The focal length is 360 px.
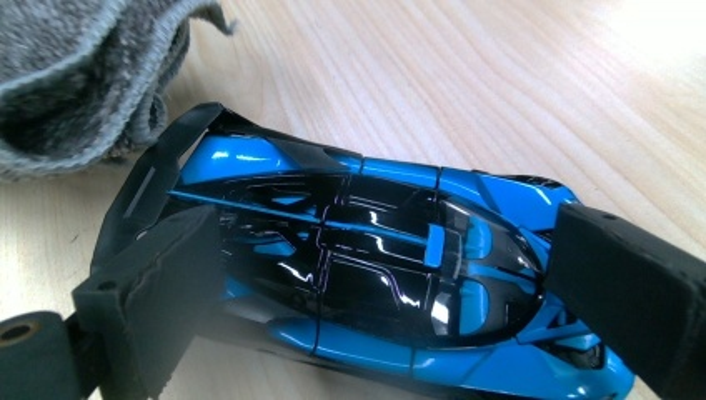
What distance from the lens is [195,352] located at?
0.113m

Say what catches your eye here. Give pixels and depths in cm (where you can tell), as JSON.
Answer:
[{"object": "car", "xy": [375, 242], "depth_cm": 9.2}, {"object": "cloth", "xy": [75, 75]}]

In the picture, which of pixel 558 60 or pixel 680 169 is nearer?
pixel 680 169

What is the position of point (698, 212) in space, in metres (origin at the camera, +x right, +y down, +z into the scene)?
(0.124, 0.005, 0.129)

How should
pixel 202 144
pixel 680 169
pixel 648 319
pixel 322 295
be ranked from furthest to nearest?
pixel 680 169 > pixel 202 144 > pixel 322 295 > pixel 648 319

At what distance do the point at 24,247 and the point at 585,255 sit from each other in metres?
0.180

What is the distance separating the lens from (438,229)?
0.094 m

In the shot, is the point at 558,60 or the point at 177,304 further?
the point at 558,60

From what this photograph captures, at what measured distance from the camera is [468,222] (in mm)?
101

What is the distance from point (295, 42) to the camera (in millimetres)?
182

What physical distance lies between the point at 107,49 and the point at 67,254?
0.076 meters

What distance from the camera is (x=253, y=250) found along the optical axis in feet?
0.315

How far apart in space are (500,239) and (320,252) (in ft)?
0.165

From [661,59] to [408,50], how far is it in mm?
117

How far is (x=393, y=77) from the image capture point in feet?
0.549

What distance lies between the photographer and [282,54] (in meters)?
0.178

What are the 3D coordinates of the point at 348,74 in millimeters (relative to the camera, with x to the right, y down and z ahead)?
(-2, -58, 169)

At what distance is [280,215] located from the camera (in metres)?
0.098
